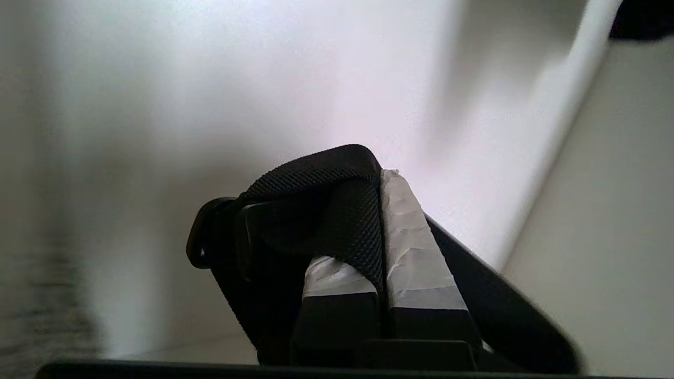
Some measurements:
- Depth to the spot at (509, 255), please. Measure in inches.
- 24.8 inches.
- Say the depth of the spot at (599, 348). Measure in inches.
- 19.7 inches.
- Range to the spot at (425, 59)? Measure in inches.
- 15.7 inches.
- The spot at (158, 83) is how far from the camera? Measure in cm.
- 29.8 centimetres.
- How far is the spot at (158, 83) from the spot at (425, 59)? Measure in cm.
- 28.6 centimetres.
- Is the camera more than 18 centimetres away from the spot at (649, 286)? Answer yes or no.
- Yes.
